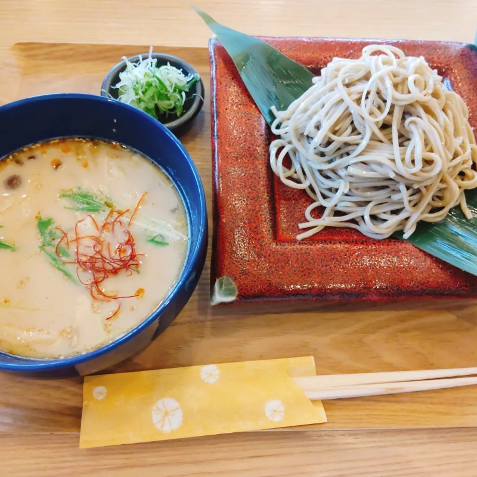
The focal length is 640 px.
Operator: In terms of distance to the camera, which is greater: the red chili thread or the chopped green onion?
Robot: The chopped green onion is more distant.
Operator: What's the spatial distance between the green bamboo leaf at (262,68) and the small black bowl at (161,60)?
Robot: Straight line: 0.085 m.
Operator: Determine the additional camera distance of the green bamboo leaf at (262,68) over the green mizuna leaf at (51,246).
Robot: About 0.067 m.
